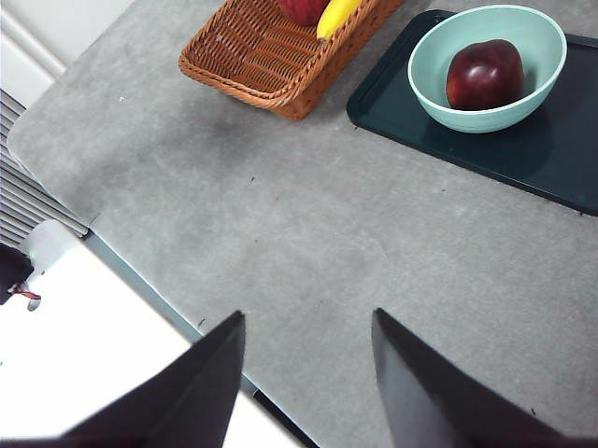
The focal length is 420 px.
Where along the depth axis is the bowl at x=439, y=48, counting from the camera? It's roughly 38.9 cm from the lens.
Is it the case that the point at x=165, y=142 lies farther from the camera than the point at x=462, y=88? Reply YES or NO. YES.
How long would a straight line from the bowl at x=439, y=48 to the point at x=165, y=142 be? About 33.8 cm apart.
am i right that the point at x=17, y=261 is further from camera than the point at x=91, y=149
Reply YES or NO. NO.
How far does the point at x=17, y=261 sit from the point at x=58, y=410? Looks like 18.8 cm.
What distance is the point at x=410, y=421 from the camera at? Somewhere near 8.9 cm.
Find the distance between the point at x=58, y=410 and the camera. It's 39.7 cm away.
